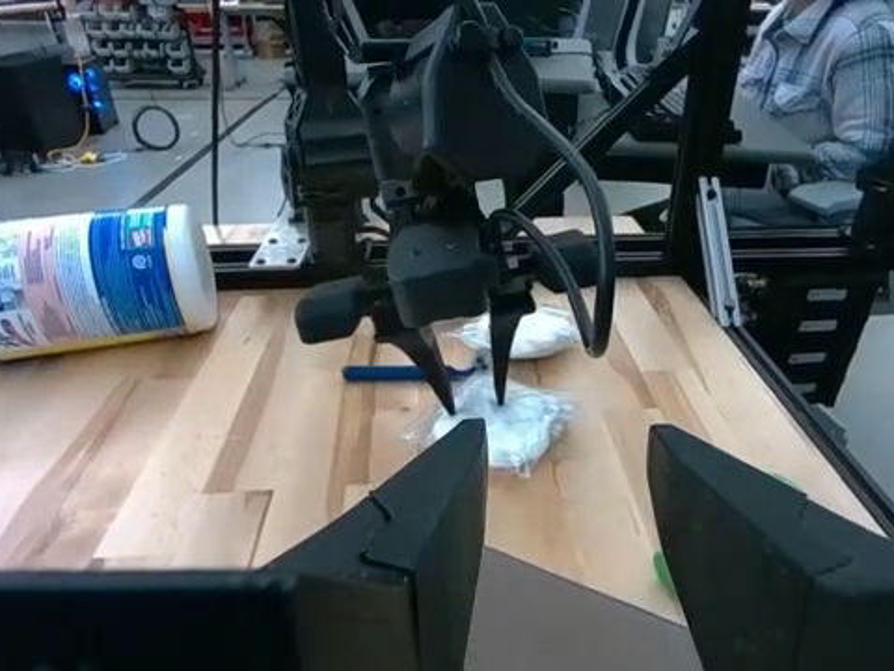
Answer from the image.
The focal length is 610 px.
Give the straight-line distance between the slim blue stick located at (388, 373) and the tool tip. Roughly 0.379 m.
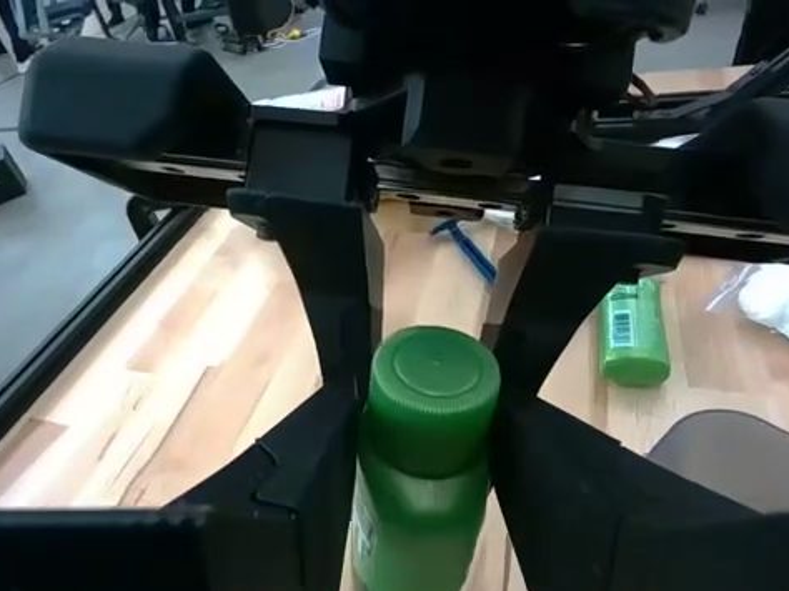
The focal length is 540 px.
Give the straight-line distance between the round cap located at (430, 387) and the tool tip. Roughly 0.018 m.
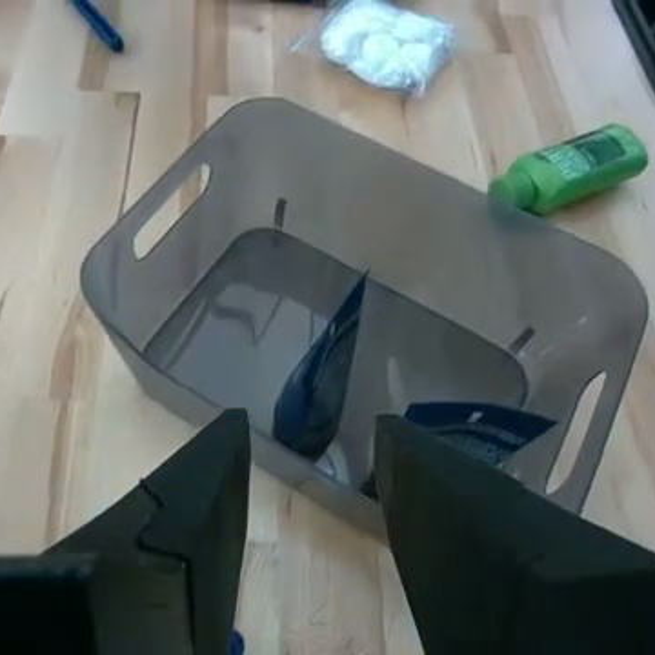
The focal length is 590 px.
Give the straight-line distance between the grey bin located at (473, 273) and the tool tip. Roughly 0.205 m.
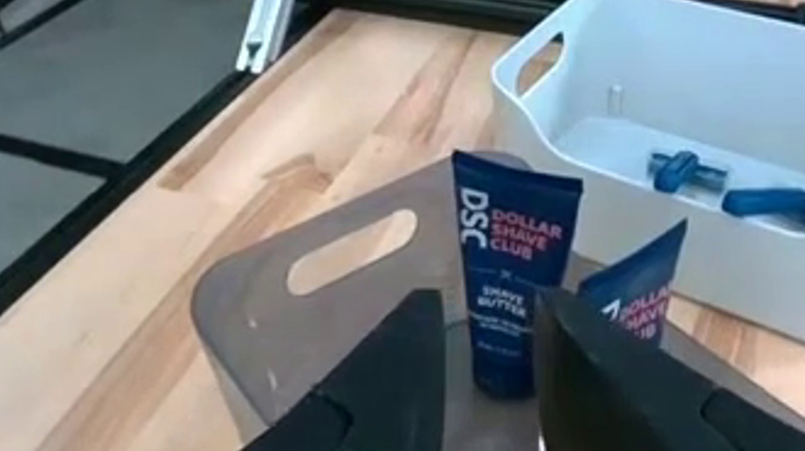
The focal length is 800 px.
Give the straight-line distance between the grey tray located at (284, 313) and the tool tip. Roughly 0.185 m.
